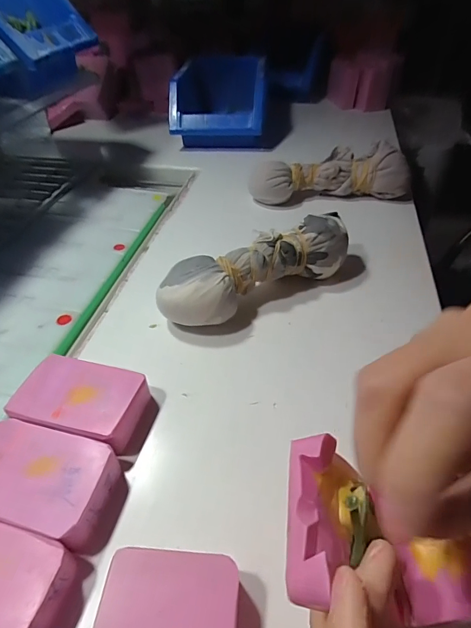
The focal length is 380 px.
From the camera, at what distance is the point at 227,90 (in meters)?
0.622

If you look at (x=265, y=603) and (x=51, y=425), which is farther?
(x=51, y=425)

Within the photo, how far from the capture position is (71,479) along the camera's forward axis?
0.183m

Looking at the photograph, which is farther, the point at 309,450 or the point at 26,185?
the point at 26,185

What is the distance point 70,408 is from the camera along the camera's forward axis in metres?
0.213

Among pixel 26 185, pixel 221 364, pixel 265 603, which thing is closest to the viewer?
pixel 265 603

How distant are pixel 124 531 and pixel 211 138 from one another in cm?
48.2

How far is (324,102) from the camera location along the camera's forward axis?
0.653 metres

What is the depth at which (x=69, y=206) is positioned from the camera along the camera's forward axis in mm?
408

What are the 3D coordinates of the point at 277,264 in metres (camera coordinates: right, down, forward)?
(0.031, -0.037, 0.285)

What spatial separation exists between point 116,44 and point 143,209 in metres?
0.484

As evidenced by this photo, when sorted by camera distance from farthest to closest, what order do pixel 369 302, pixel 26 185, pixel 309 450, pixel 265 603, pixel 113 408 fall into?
pixel 26 185, pixel 369 302, pixel 113 408, pixel 265 603, pixel 309 450

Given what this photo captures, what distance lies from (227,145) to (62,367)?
0.407 m

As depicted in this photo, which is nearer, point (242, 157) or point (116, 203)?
point (116, 203)

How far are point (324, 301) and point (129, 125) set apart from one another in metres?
0.511

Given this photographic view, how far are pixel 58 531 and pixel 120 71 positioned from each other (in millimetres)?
737

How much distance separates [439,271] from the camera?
0.852 metres

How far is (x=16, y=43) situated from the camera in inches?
12.05

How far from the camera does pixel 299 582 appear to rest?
0.391 feet

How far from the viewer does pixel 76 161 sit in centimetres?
50.8

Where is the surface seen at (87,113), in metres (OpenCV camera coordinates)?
(-0.238, -0.324, 0.609)

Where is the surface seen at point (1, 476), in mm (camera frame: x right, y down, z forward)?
(-114, 79, 184)

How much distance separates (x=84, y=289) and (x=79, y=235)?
3.42 inches
